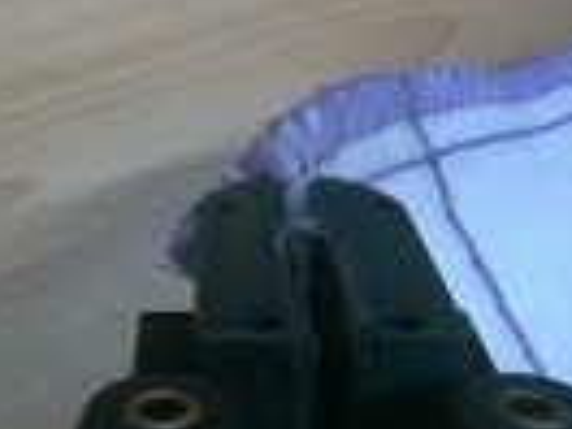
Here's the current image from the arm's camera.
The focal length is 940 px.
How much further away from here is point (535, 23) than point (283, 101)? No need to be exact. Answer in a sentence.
Measured from the camera, point (535, 23) sits behind point (283, 101) by 32 millimetres.
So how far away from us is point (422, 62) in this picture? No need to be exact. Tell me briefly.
Along the camera's viewing axis, point (422, 62) is 193 millimetres out.
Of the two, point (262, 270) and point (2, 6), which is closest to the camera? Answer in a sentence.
Of point (262, 270) and point (2, 6), the one in front from the camera's view is point (262, 270).
